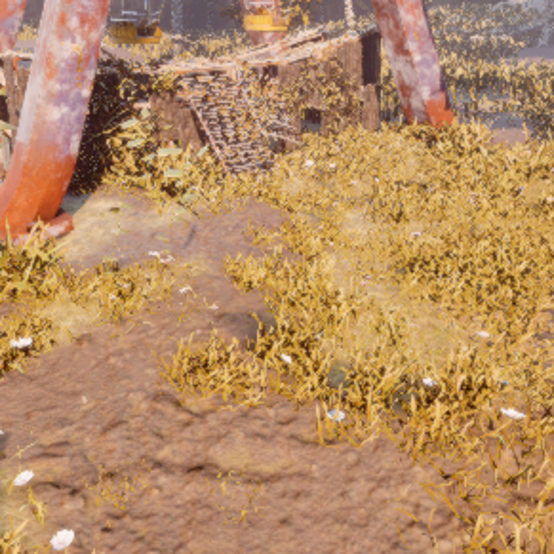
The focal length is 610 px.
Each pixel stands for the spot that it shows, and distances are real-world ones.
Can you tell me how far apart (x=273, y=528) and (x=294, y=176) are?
12.6 metres

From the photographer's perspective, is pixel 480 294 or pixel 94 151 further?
pixel 94 151

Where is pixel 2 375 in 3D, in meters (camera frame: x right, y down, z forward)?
(-3.77, 1.32, 8.27)

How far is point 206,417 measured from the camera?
7.81 metres

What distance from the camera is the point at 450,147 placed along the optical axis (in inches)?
775

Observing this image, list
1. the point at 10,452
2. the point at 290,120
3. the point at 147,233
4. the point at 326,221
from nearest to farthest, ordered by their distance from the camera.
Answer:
the point at 10,452 → the point at 147,233 → the point at 326,221 → the point at 290,120

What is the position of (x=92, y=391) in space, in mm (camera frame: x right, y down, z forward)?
(-2521, 1488, 8349)

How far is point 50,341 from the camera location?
29.7 ft

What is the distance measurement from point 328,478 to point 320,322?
2.97 metres

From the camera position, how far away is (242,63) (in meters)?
19.4

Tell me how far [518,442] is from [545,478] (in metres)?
0.40

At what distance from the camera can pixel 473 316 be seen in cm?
1104

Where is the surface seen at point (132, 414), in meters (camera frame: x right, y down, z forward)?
(-1.83, 1.63, 7.78)

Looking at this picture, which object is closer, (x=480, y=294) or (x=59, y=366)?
(x=59, y=366)

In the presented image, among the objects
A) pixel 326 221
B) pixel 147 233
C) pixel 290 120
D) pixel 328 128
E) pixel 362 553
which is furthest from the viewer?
pixel 328 128

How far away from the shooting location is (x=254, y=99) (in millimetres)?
19127

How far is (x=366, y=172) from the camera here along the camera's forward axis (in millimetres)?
18176

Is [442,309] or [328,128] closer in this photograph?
[442,309]

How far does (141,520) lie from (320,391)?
266 centimetres

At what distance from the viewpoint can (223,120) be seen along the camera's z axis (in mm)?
17876

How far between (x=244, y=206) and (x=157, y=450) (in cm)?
881

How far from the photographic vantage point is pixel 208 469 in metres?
7.10

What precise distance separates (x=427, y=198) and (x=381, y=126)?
900 centimetres
